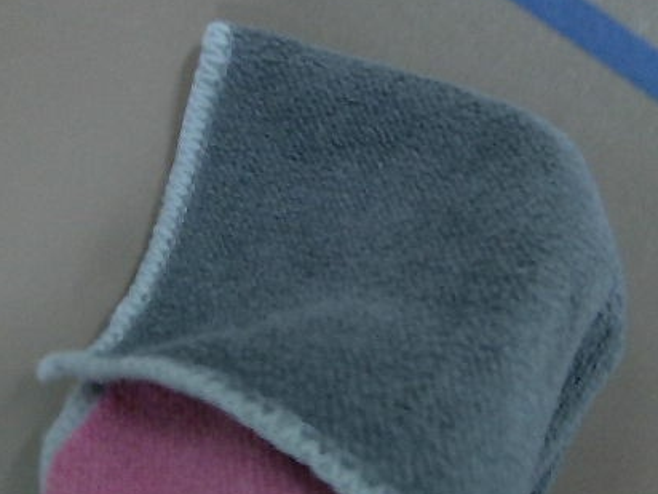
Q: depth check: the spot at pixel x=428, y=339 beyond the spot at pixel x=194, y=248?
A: nope
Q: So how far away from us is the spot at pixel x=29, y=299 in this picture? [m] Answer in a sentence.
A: The camera sees the spot at pixel x=29, y=299 at a depth of 0.176 m.
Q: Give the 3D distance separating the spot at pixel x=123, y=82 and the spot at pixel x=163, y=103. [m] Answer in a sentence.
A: The spot at pixel x=163, y=103 lies at a distance from the spot at pixel x=123, y=82 of about 0.010 m.
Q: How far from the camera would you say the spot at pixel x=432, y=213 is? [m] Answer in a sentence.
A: The estimated depth of the spot at pixel x=432, y=213 from the camera is 0.160 m.
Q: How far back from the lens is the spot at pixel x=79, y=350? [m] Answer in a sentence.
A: The spot at pixel x=79, y=350 lies at roughly 0.175 m from the camera.
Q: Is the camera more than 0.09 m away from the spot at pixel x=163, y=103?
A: yep
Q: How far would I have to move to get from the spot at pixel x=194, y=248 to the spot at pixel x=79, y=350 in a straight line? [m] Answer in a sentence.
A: The distance from the spot at pixel x=194, y=248 to the spot at pixel x=79, y=350 is 0.037 m.
